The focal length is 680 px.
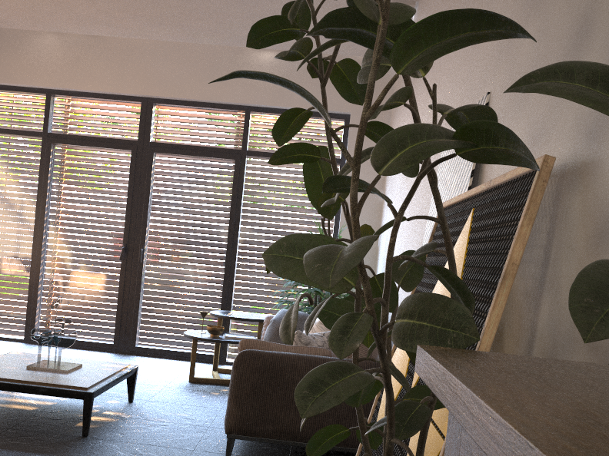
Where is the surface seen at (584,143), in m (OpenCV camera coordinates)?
(0.68, -0.21, 1.71)

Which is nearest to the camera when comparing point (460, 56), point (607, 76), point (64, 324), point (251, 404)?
point (607, 76)

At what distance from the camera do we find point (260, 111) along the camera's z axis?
25.1ft

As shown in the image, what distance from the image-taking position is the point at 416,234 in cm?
453

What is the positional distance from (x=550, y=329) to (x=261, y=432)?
266 cm

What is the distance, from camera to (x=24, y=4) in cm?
652

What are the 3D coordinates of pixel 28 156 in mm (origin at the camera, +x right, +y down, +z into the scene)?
(-3178, -826, 7773)

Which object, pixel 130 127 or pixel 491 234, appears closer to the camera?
pixel 491 234

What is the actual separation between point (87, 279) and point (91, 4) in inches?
118

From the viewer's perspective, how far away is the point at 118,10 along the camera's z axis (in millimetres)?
6452

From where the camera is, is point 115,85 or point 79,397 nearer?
point 79,397

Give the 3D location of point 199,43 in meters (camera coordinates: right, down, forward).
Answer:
(-1.11, -1.94, 7.25)

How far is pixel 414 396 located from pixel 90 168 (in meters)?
6.72

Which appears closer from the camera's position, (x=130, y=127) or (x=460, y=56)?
(x=460, y=56)

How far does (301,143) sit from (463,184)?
133 centimetres

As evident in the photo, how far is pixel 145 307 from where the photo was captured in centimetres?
766

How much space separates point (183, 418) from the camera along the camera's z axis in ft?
16.2

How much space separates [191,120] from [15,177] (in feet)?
7.04

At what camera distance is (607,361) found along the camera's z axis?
1.42m

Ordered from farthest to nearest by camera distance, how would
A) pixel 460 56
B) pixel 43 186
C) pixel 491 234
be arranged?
pixel 43 186
pixel 460 56
pixel 491 234

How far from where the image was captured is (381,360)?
46.4 inches

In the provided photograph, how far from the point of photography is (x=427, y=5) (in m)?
5.27

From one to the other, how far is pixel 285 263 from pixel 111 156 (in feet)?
23.1
